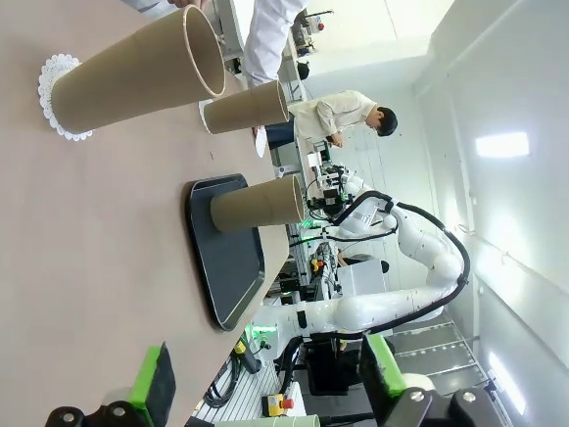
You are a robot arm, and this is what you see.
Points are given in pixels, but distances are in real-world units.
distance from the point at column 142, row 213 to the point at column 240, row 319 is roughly 14.0 in
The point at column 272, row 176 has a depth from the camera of 51.0 in.
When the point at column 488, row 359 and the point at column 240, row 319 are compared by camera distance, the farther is the point at column 488, row 359.
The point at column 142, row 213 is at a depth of 16.6 in.
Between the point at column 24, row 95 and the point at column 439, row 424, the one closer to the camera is the point at column 439, row 424.
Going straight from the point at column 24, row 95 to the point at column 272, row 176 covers 42.1 in.
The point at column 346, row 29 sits 174.7 in from the camera.
